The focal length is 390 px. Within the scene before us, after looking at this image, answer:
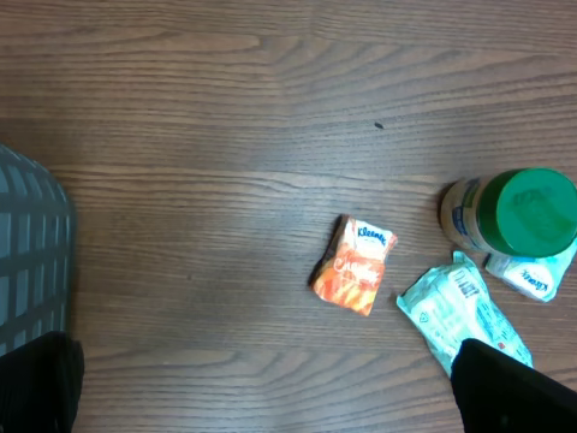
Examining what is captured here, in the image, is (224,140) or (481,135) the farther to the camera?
(481,135)

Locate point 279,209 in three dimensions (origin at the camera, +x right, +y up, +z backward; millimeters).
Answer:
(-9, 6, -355)

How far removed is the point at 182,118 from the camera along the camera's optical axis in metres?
0.34

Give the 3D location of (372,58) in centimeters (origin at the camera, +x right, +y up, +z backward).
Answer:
(7.6, 14.5, -36.3)

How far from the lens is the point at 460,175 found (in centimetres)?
37.1

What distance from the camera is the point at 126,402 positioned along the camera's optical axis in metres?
0.34

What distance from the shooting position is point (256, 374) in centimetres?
35.4

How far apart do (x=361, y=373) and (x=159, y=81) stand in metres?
0.32

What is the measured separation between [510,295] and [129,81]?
40.3 centimetres

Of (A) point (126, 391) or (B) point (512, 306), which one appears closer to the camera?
(A) point (126, 391)

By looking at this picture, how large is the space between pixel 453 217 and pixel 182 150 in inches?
9.56

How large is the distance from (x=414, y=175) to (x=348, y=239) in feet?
0.31

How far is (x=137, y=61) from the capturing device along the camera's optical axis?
0.34 m

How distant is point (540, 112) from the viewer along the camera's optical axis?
37.9 centimetres

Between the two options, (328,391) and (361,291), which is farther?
(328,391)

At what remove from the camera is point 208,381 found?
35.0 centimetres

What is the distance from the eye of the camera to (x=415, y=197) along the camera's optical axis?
367 mm

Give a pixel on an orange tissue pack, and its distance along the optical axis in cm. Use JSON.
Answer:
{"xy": [356, 264], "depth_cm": 32.9}
